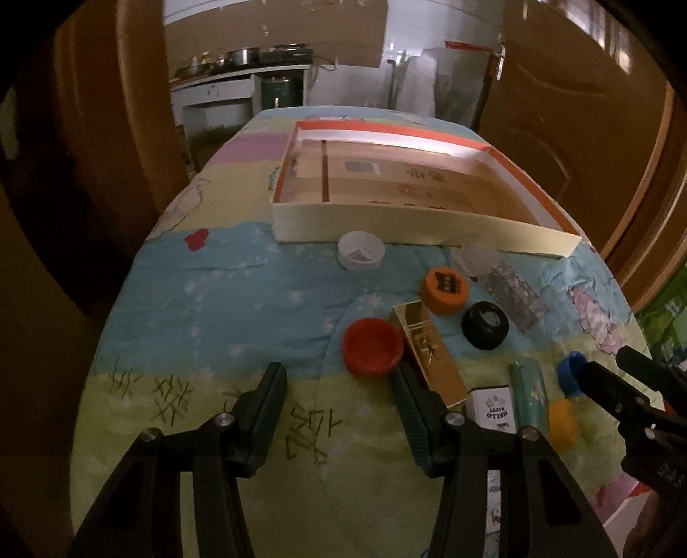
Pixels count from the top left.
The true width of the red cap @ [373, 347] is 3 centimetres.
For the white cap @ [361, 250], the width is 3 centimetres.
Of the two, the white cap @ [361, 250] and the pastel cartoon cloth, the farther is the white cap.
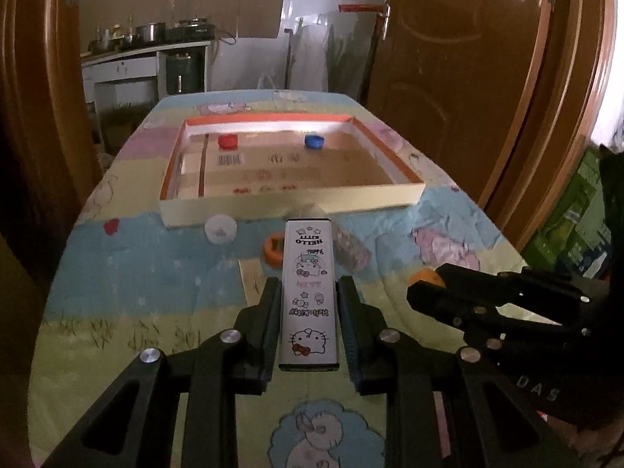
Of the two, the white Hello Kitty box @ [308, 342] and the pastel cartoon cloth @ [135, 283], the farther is the pastel cartoon cloth.
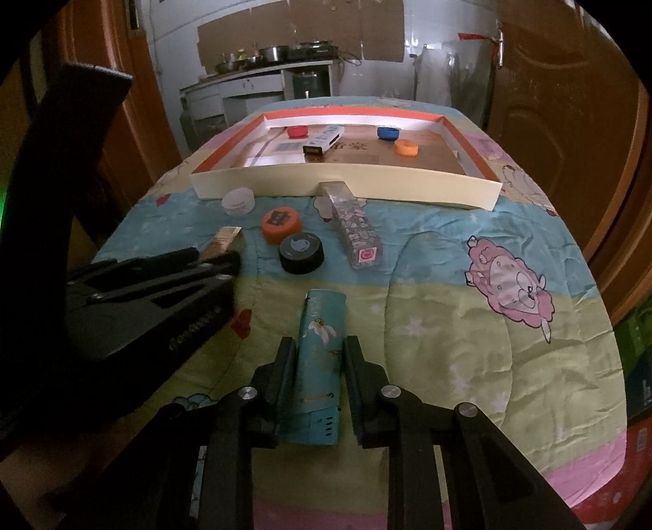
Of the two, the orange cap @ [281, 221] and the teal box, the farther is the orange cap.
